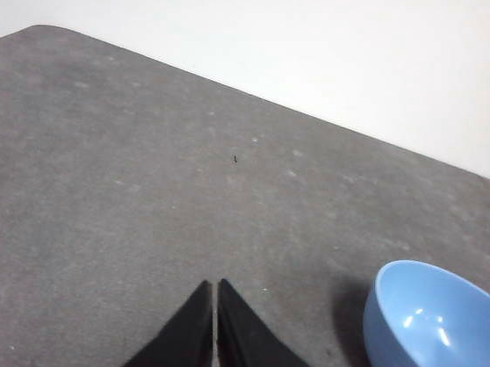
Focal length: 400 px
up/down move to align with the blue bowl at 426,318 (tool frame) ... Down by 13.1 cm.
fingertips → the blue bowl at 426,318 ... 26.4 cm.
